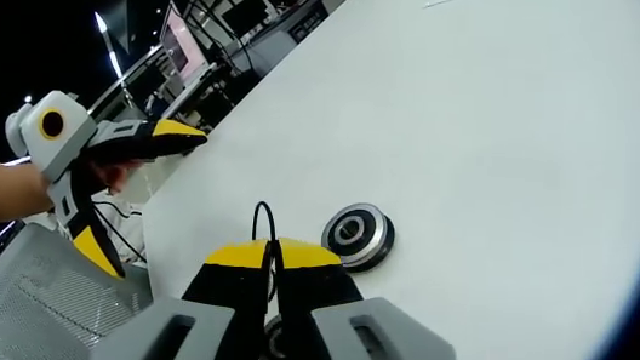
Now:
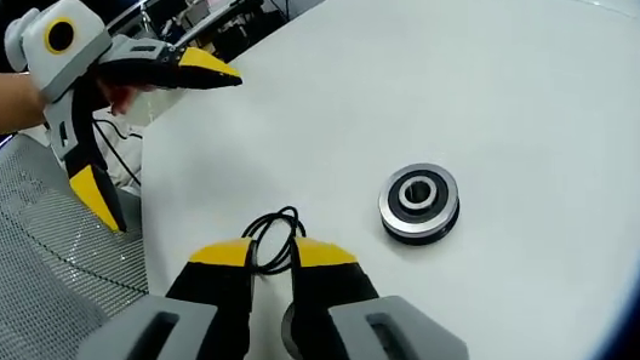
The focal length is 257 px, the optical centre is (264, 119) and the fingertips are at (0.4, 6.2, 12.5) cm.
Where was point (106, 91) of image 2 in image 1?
[100, 173]
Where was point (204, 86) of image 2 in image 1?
[179, 151]
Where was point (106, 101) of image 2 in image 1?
[102, 182]
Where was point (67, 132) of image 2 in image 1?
[69, 205]
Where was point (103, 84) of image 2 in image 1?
[97, 166]
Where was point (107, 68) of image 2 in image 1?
[96, 150]
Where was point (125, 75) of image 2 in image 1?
[112, 155]
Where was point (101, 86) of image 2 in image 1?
[95, 168]
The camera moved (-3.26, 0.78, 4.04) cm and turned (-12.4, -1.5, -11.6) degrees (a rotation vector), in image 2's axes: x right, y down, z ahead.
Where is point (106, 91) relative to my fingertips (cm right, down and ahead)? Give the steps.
Same point in image 1: (100, 173)
Lens distortion: too large to triangulate
Estimated depth ≈ 21.7 cm
Right of the camera ≈ -15.6 cm
Down from the camera ≈ -2.7 cm
Offset = (right, down, depth) − fingertips = (-15.6, -2.7, 21.7) − (0.4, 6.2, 12.5) = (-16.0, -8.9, 9.2) cm
Would the fingertips close on that exact spot? no
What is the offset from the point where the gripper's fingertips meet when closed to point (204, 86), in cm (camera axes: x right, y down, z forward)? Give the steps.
Same point in image 1: (179, 151)
Lens distortion: too large to triangulate
Estimated depth ≈ 19.1 cm
Right of the camera = (x − centre x) × depth ÷ focal length = (204 − 264) × 19.1 ÷ 257 = -4.5 cm
Down from the camera = (y − centre y) × depth ÷ focal length = (86 − 119) × 19.1 ÷ 257 = -2.5 cm
Offset = (right, down, depth) − fingertips = (-4.5, -2.5, 19.1) − (0.4, 6.2, 12.5) = (-4.9, -8.7, 6.6) cm
Would the fingertips close on that exact spot? no
